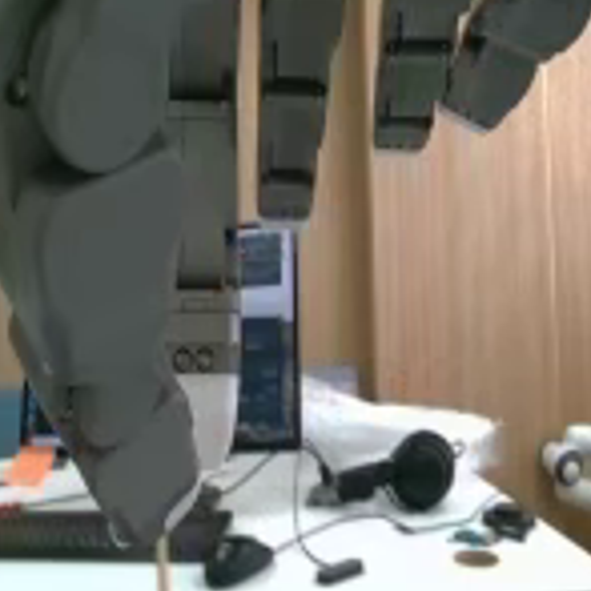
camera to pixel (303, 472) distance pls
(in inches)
It's about 47.2 inches away.
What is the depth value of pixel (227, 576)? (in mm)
692 millimetres or so.
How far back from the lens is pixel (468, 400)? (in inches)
About 100.7 inches.
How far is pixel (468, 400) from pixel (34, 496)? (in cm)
Looks like 196.3 centimetres.
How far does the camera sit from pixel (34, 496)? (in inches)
44.0 inches from the camera.
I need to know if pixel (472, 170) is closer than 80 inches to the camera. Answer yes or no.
no
